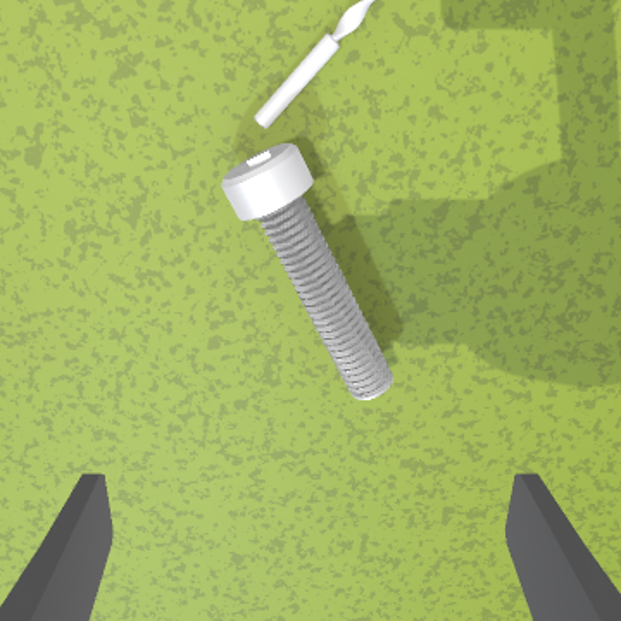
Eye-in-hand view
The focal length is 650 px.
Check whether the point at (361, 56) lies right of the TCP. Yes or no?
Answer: Yes
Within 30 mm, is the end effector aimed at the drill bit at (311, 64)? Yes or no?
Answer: No
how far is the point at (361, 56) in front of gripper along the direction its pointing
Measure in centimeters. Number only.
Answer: 11.9
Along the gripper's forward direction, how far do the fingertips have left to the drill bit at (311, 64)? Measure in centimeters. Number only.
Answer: 11.4
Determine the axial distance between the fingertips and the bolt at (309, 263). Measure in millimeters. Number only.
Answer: 100
